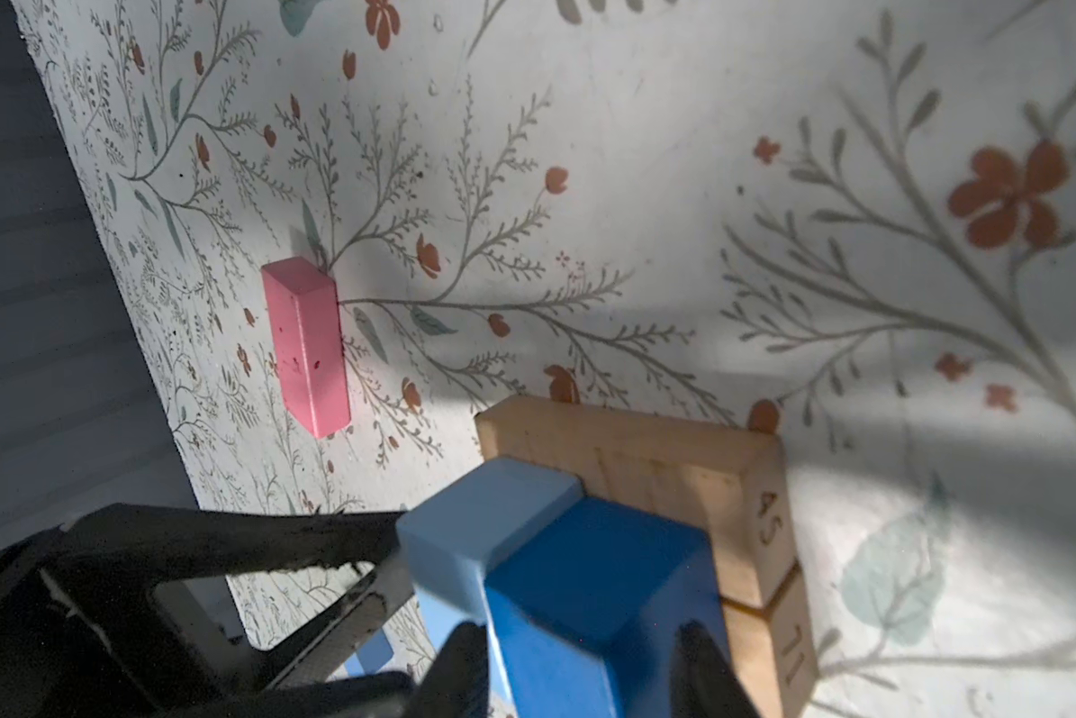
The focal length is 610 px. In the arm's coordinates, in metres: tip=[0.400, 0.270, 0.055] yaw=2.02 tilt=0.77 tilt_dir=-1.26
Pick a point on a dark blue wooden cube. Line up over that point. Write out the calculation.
Dark blue wooden cube: at (599, 586)
Going straight down, the gripper lands at: (574, 655)
Gap right in the image ≈ -0.003 m
Gap up in the image ≈ 0.005 m
Image right, in the arm's axes = (cos(yaw), sin(yaw)) = (cos(2.02), sin(2.02)) = (-0.434, 0.901)
Image up, in the arm's axes = (-sin(yaw), cos(yaw)) = (-0.901, -0.434)
Move = gap right × image right + gap up × image up = -0.003 × (-0.434, 0.901) + 0.005 × (-0.901, -0.434) = (-0.003, -0.005) m
Goal = tip + move = (0.400, 0.270) + (-0.003, -0.005) = (0.397, 0.265) m
Length of the move = √((-0.003)² + (-0.005)²) = 0.006 m
Lined up before the move (within 0.02 m)? 0.006 < 0.02, so yes
